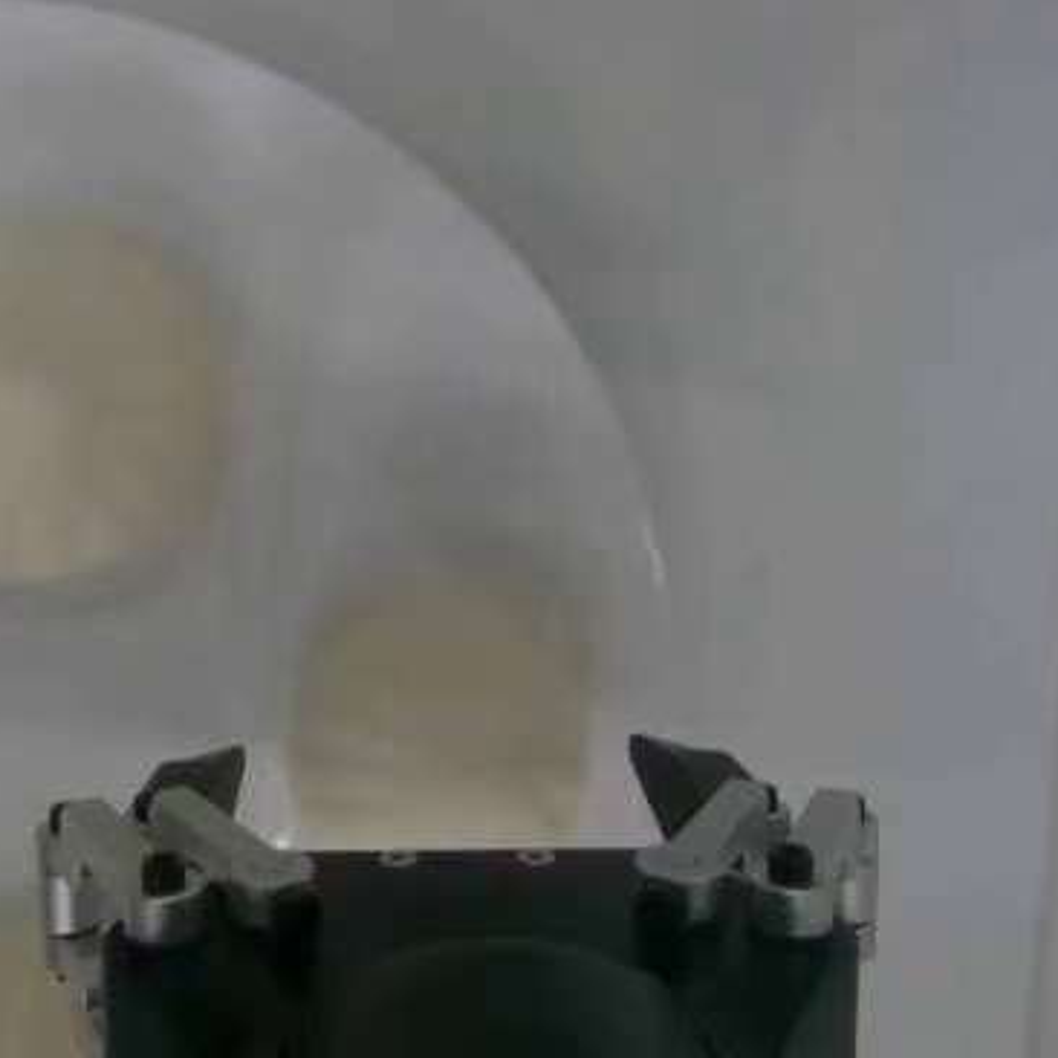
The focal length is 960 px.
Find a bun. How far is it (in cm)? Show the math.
Position in the image: (30, 400)
Edge pixels: (33, 226), (33, 585)
Size in the image = 585 - 226 = 359 px
Real size: about 8.1 cm
Distance from the camera = focal length * real size / size in the image = 960 * 8.1 / 359 = 21.7 cm
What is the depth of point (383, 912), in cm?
15.2
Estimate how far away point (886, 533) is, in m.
0.315
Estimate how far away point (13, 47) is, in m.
0.194
